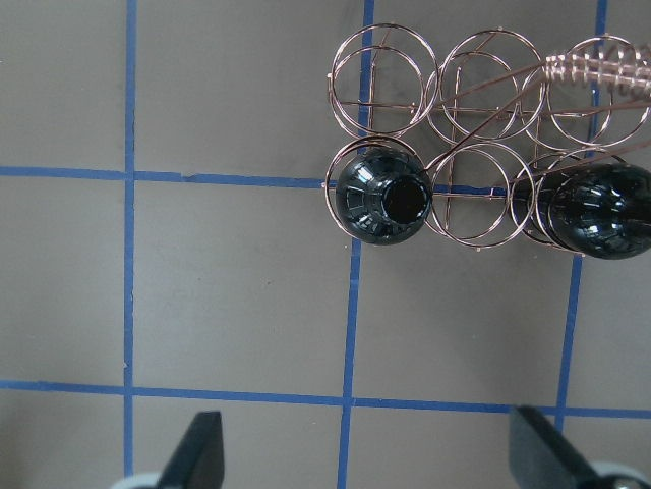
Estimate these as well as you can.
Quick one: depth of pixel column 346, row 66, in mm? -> Pixel column 346, row 66 is at a depth of 486 millimeters.
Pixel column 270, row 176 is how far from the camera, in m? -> The camera sees pixel column 270, row 176 at a depth of 0.498 meters.
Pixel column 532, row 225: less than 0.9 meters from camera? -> yes
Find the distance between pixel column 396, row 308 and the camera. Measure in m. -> The camera sees pixel column 396, row 308 at a depth of 0.514 meters.
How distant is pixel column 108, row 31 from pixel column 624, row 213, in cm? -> The estimated distance from pixel column 108, row 31 to pixel column 624, row 213 is 50.0 centimeters.
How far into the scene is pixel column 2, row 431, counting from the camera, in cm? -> The estimated depth of pixel column 2, row 431 from the camera is 53.3 centimeters.
